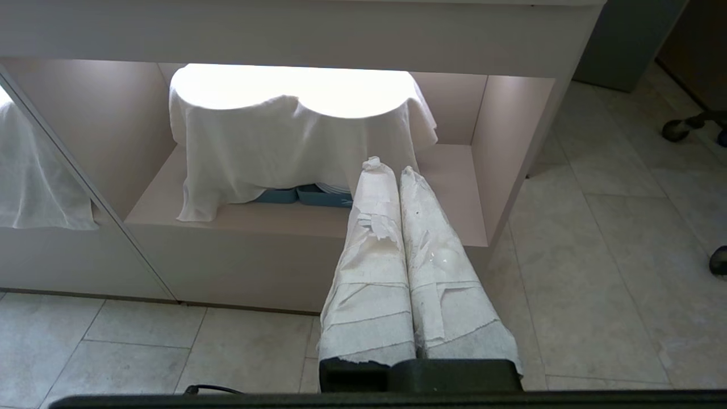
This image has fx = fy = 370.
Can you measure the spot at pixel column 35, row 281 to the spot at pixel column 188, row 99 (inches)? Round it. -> 34 in.
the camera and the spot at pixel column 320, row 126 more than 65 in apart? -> No.
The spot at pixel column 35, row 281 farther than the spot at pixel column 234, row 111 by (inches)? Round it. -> 15 in.
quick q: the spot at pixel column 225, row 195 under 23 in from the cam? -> No.
